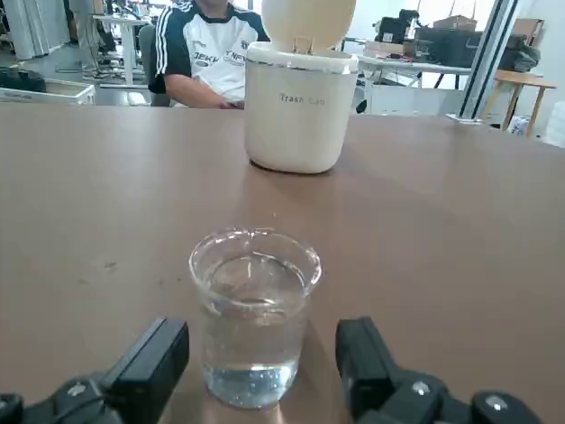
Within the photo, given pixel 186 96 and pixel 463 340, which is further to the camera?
pixel 186 96

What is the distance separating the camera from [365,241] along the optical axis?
314 mm

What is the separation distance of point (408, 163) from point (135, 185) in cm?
37.0

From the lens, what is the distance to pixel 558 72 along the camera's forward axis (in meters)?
3.10

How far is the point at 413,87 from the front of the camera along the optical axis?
249.1 cm

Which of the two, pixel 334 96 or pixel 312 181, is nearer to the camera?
pixel 334 96

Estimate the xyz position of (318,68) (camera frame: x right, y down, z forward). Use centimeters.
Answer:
(3.7, -14.9, 36.0)

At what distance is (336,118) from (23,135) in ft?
1.34

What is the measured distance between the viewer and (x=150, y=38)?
1266 millimetres

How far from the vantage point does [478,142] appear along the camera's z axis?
25.82 inches

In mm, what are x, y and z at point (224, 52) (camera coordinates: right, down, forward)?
(-215, -593, 1301)

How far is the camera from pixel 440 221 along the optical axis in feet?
1.18

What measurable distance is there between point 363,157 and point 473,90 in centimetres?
47.0

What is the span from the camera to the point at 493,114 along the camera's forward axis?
280.5 cm

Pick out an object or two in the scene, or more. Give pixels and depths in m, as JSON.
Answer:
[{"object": "seated person", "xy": [207, 49], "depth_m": 1.283}, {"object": "measuring cup", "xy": [255, 316], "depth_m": 0.147}]

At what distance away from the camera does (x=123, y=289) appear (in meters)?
0.23

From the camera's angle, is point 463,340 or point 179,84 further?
point 179,84

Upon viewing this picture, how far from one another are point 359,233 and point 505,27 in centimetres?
68.5
